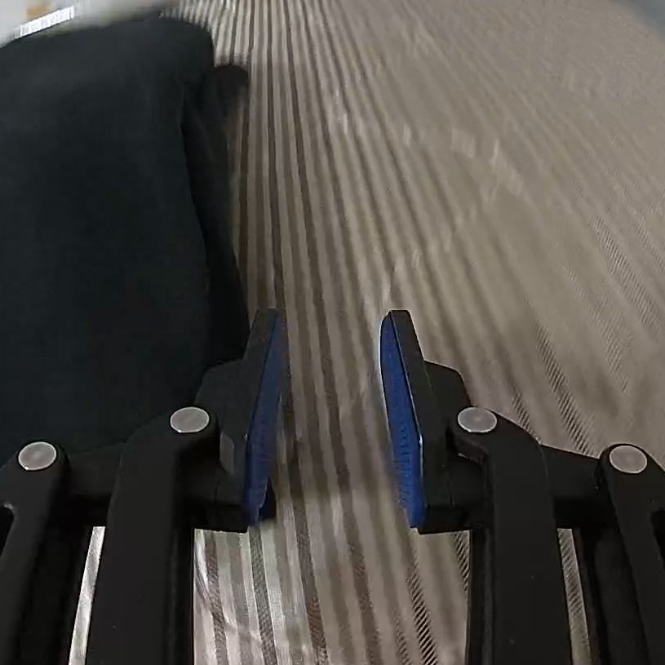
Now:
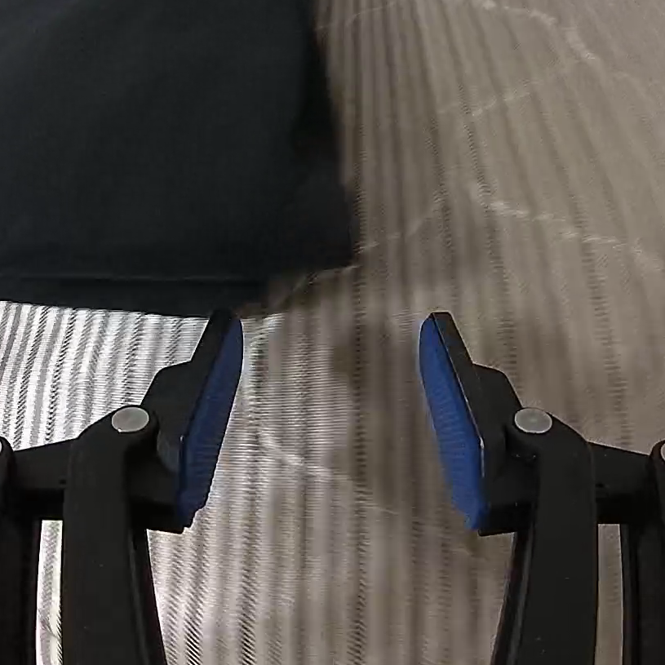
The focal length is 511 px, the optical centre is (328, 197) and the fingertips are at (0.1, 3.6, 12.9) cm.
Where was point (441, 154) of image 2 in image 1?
[367, 321]
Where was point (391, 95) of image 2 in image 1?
[311, 255]
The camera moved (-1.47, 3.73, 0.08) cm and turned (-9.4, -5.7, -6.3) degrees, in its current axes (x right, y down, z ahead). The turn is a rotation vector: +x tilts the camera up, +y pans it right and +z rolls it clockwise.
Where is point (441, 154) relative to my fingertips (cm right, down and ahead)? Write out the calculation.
In image 1: (367, 321)
Lens distortion: small
Without the rotation = (367, 321) rotated by (9.4, 5.7, 6.3) degrees = (408, 242)
Disparity in y = 242 - 154 = 88 px
Pixels from centre = 242 - 197 = 45 px
Depth = (focal length * move down - pixels from centre * move ahead) / disparity = (511 * 3.73 - 45 * 0.08) / 88 = (1906.03 - 3.6) / 88 = 1902.43 / 88 = 21.6 cm
Right of the camera = (x - centre x) * depth / focal length = (441 - 328) * 21.6 / 511 = 4.8 cm
Down from the camera = (y - centre y) * depth / focal length = (154 - 197) * 21.6 / 511 = -1.8 cm
Offset = (right, down, depth) - fingertips = (4.8, -1.8, 21.6) - (0.1, 3.6, 12.9) = (4.7, -5.4, 8.7) cm
If I closed now, would that point be between the fingertips? no
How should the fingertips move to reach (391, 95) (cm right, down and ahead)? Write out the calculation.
In image 1: (311, 255)
Lens distortion: small
Without the rotation = (311, 255) rotated by (9.4, 5.7, 6.3) degrees = (360, 172)
Disparity in y = 172 - 95 = 77 px
Pixels from centre = 172 - 197 = -25 px
Depth = (focal length * move down - pixels from centre * move ahead) / disparity = (511 * 3.73 - (-25) * 0.08) / 77 = (1906.03 - (-2)) / 77 = 1908.03 / 77 = 24.8 cm
Right of the camera ~ 3.1 cm
Down from the camera ~ -5.1 cm
Offset = (right, down, depth) - fingertips = (3.1, -5.1, 24.8) - (0.1, 3.6, 12.9) = (3.0, -8.7, 11.9) cm
If I closed now, would that point be between the fingertips? no
